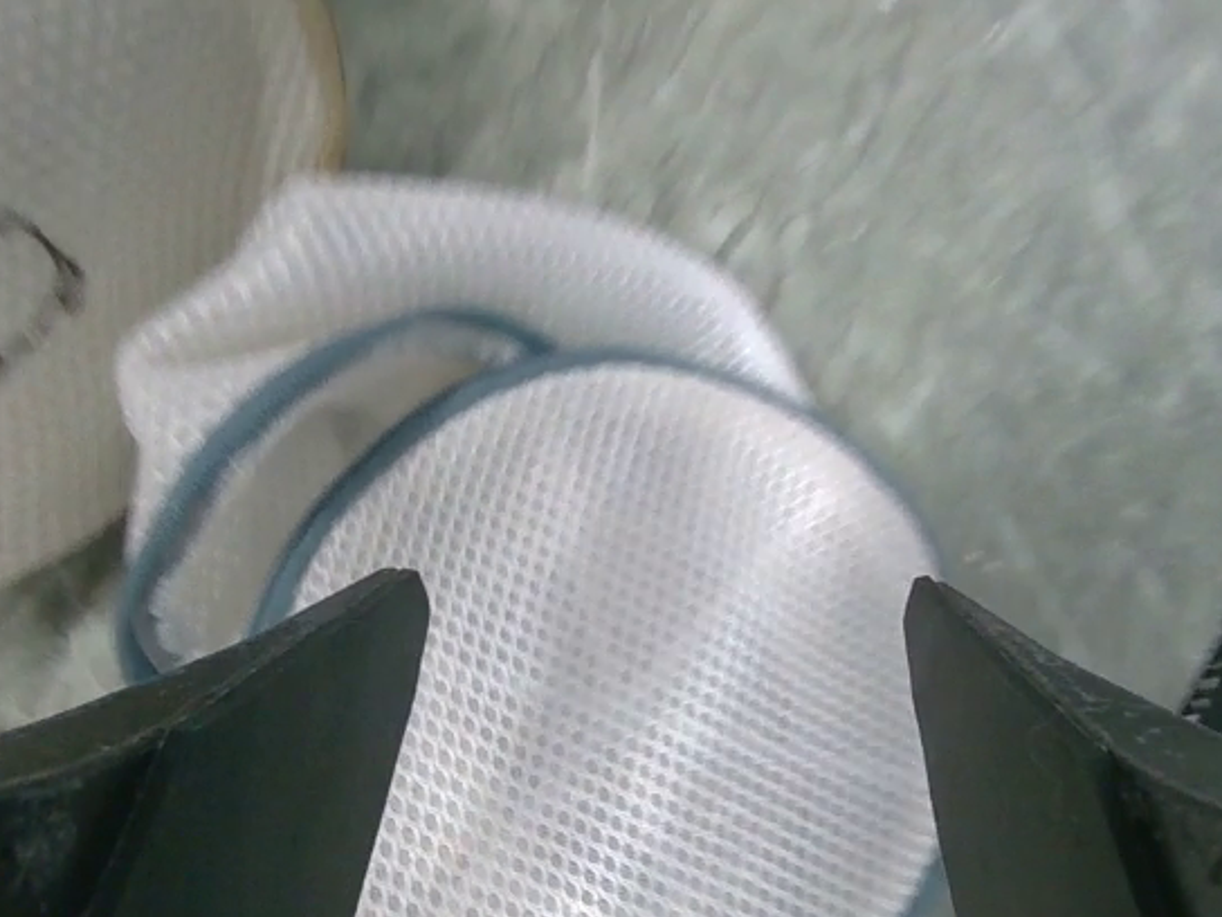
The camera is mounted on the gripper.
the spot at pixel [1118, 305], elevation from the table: 0.0 inches
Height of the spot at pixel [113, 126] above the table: 2.9 inches
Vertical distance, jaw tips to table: 4.5 inches
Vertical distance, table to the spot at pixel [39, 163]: 3.1 inches
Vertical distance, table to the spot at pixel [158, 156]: 2.5 inches
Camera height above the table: 10.2 inches
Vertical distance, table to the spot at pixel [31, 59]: 3.5 inches
